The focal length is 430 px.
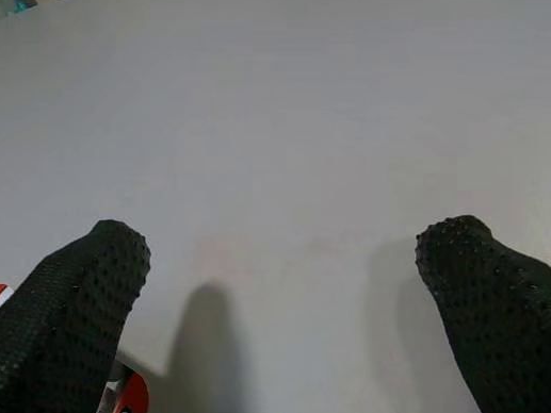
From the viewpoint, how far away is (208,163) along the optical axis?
0.185 metres

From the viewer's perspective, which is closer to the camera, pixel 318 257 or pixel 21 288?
pixel 21 288

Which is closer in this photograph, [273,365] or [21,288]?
[21,288]

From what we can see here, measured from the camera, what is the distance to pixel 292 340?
115mm

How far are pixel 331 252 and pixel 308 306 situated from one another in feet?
0.064

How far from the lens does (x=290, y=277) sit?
130 millimetres

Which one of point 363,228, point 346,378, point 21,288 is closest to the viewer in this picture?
point 21,288

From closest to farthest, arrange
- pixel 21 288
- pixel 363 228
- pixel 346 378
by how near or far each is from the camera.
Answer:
pixel 21 288 < pixel 346 378 < pixel 363 228

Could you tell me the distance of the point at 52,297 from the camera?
63 millimetres

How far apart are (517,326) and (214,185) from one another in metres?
0.124

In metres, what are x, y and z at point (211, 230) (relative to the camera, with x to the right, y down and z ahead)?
(-0.023, 0.009, 0.153)

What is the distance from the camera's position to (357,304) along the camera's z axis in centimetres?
11.8

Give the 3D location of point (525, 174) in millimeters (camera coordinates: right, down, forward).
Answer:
(77, -10, 136)

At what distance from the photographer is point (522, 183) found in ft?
0.438

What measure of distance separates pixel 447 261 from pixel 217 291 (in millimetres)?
68

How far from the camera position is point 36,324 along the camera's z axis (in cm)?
5.9

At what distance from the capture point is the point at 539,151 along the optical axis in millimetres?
141

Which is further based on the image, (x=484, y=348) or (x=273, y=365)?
(x=273, y=365)

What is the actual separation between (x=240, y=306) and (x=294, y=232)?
0.030 meters

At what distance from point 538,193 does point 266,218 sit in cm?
8.3

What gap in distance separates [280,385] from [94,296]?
0.181ft

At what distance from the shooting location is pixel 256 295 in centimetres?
12.8

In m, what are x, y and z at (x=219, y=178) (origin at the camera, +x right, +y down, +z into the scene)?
(-0.023, -0.011, 0.175)
